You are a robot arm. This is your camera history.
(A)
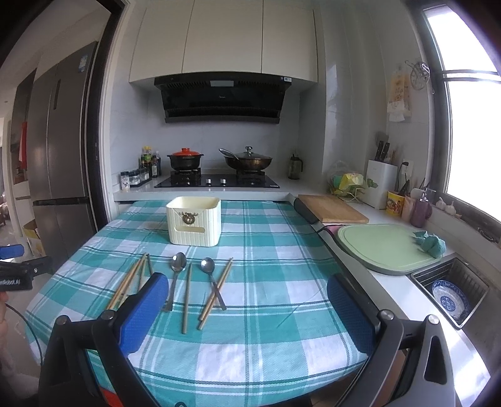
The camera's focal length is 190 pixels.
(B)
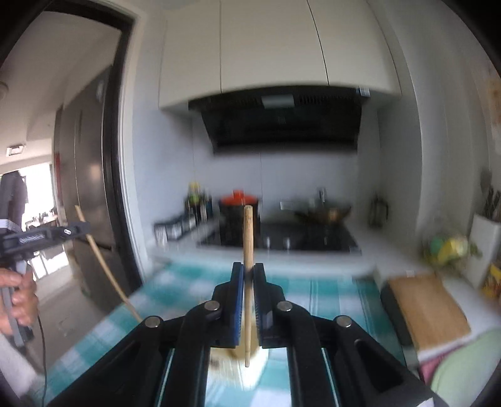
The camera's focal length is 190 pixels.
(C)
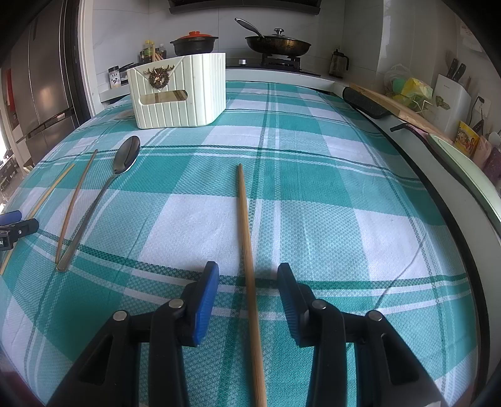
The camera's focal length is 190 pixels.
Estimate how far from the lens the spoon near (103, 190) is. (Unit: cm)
roughly 17.7 cm

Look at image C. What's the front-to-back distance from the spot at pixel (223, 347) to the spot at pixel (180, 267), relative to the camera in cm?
roughly 3.4 cm

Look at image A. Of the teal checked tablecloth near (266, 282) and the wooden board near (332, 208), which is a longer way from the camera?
the wooden board

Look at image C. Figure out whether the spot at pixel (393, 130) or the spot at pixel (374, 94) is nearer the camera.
the spot at pixel (393, 130)

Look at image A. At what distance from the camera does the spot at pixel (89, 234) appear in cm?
roughly 94.5 cm

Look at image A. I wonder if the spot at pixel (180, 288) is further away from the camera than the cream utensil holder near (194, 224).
no

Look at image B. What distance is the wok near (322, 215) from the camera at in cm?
roughly 78.9 cm

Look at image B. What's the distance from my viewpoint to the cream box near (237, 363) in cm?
roughly 25.1 cm

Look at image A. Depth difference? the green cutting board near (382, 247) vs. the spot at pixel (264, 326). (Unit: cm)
roughly 13.2 cm

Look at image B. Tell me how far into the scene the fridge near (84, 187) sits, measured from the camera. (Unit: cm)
roughly 86.0 cm

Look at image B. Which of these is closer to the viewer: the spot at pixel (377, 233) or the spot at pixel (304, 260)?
the spot at pixel (304, 260)

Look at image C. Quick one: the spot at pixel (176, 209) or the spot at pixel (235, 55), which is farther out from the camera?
the spot at pixel (235, 55)

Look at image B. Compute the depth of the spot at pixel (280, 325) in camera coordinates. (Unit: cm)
roughly 7.4 cm

